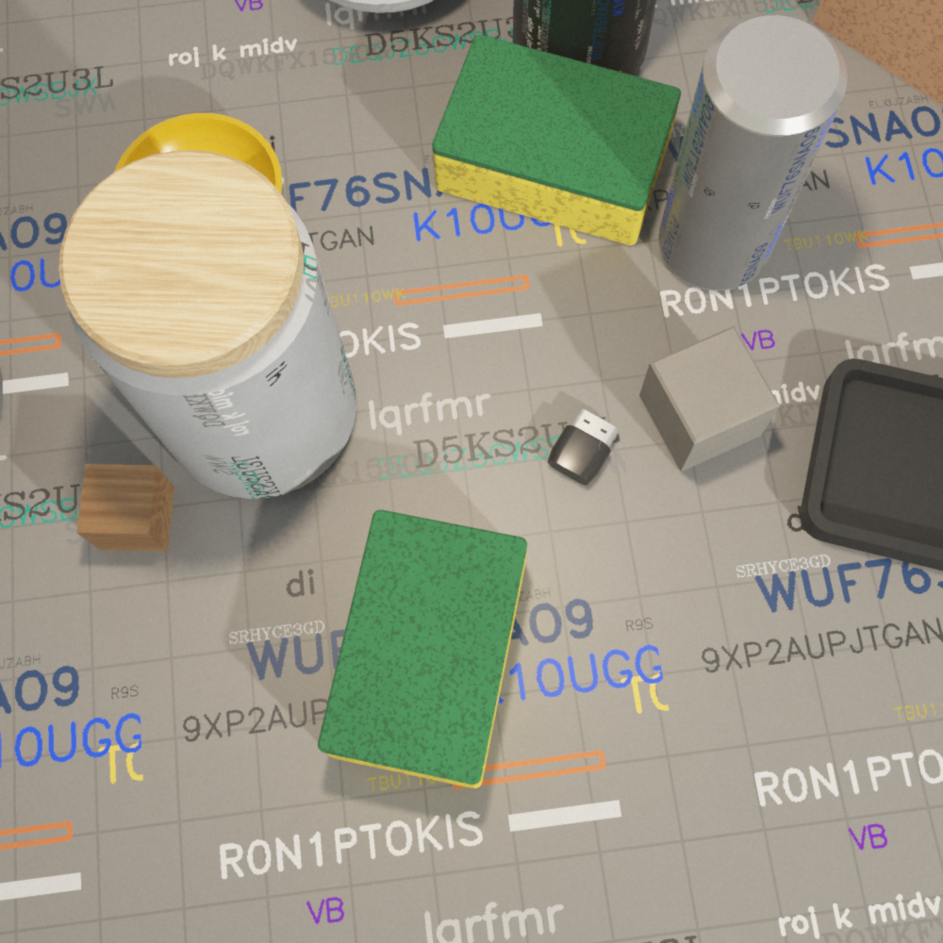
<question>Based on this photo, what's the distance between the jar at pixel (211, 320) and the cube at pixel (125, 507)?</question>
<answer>139 mm</answer>
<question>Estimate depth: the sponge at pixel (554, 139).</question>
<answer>535 mm</answer>
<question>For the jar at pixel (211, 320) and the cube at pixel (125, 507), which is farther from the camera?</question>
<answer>The cube</answer>
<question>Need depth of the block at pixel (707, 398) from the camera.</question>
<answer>493 mm</answer>
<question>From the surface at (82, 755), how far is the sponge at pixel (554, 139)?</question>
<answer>339 mm</answer>
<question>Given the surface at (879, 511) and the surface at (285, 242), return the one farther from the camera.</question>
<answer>The surface at (879, 511)</answer>
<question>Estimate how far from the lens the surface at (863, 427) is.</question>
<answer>527 mm</answer>
